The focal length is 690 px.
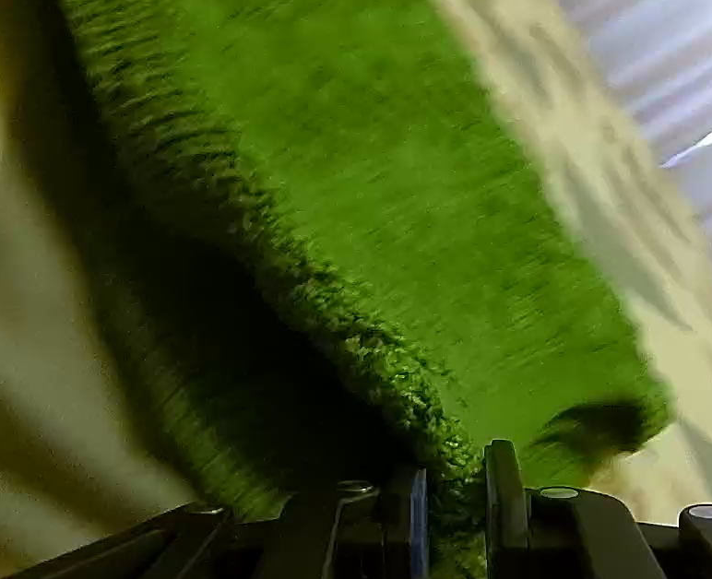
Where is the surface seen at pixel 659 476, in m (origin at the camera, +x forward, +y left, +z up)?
(0.346, -0.167, -0.105)

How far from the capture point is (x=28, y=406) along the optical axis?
13.2cm

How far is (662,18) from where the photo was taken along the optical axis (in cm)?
174.8

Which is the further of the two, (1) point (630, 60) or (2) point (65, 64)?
(1) point (630, 60)

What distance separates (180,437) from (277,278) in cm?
4.4

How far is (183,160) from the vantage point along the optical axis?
0.140 m

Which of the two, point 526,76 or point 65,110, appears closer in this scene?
point 65,110

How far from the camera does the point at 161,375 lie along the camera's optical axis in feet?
0.496

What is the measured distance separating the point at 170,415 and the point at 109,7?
0.317 feet

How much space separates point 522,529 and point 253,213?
3.17 inches

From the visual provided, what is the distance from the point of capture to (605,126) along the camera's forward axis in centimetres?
98.6

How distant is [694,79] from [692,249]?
94.2 centimetres

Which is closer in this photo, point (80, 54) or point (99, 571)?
point (99, 571)

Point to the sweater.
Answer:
(305,77)

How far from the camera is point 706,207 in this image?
5.958ft

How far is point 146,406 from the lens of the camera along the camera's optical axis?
15.0 centimetres

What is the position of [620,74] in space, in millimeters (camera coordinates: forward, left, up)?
(1846, -758, 643)

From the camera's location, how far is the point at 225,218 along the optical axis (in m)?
0.139
